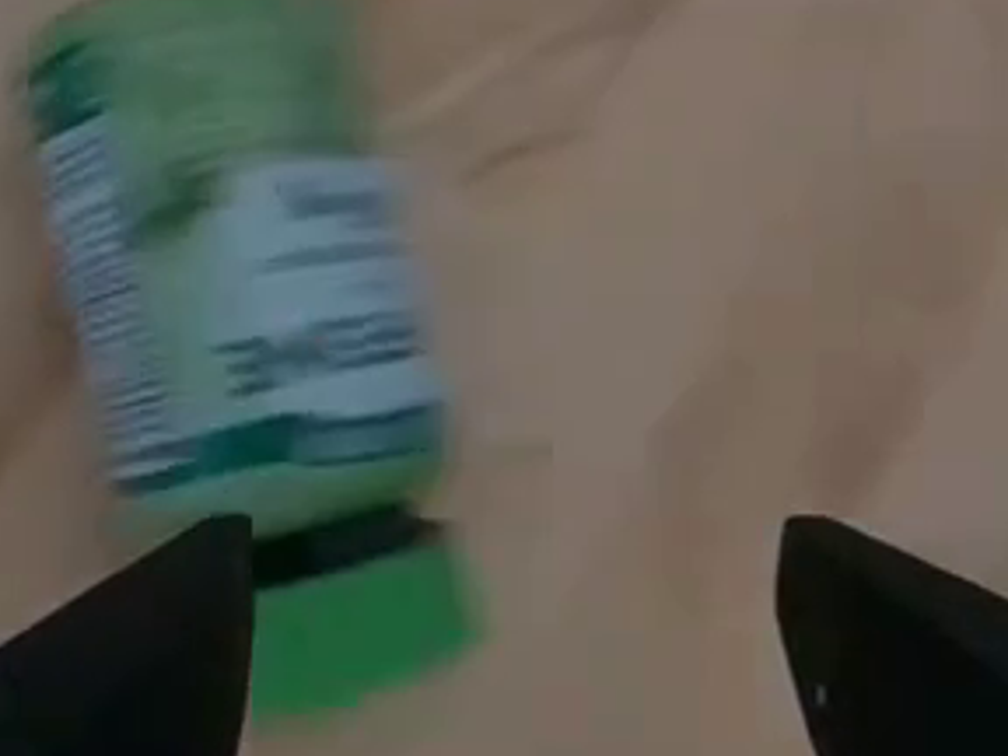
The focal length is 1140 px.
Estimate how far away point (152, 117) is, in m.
0.146
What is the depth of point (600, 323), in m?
0.218
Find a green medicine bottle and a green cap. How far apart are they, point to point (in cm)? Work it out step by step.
Green medicine bottle: at (222, 190), depth ≈ 14.6 cm
Green cap: at (362, 624), depth ≈ 14.8 cm
Difference in the image plane ≈ 5.9 cm
Depth difference = 14.8 - 14.6 = 0.2 cm
Straight-line distance = sqrt(difference in the image plane^2 + depth difference^2) = sqrt(5.9^2 + 0.2^2) = 5.9 cm
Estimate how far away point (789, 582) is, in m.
0.103
